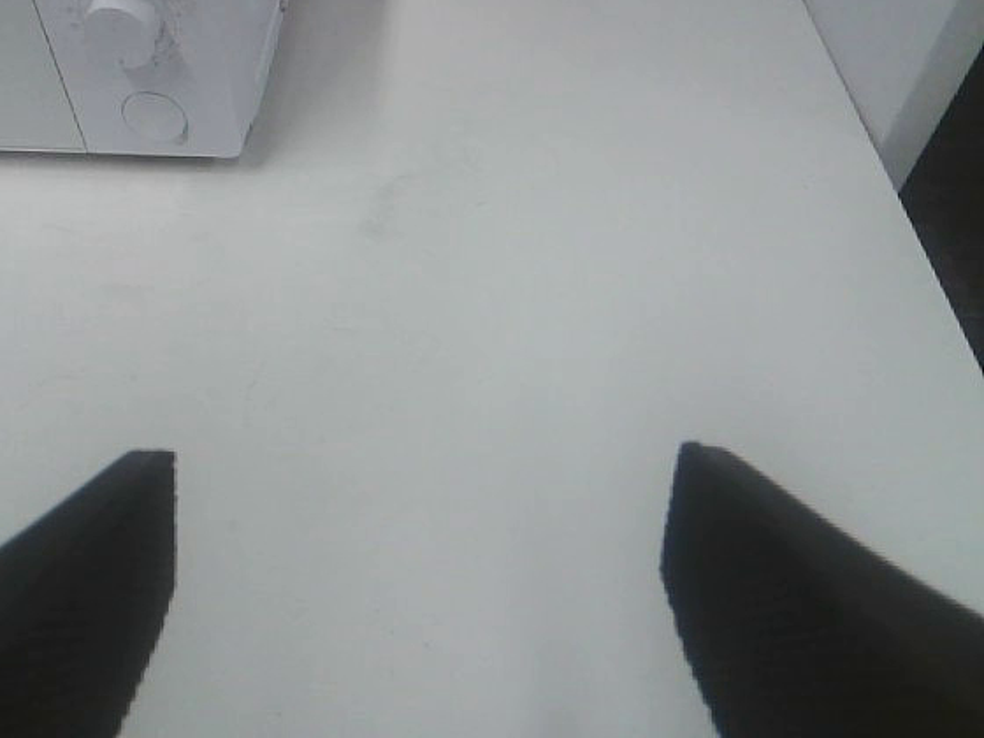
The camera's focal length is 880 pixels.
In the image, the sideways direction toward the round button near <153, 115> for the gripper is left.
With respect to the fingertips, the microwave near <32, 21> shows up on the left side of the frame.
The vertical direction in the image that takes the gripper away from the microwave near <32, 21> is down.
